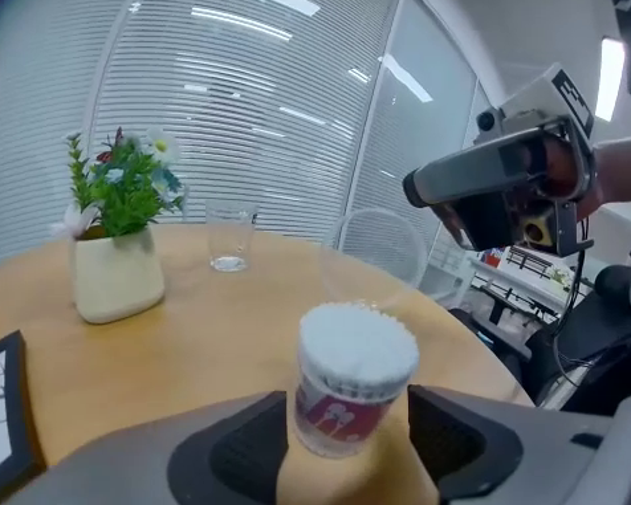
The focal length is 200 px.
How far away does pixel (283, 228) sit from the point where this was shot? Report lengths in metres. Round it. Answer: 0.89
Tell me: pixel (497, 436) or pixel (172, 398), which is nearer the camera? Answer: pixel (497, 436)
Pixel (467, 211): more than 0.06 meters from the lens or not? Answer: yes
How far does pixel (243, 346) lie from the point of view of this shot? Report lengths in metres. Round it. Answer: 0.16
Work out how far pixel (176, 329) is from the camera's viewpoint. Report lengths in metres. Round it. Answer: 0.16
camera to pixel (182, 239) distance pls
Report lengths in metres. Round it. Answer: 0.45
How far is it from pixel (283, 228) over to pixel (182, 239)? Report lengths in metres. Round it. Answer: 0.48
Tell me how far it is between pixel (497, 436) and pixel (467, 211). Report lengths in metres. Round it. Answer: 0.15
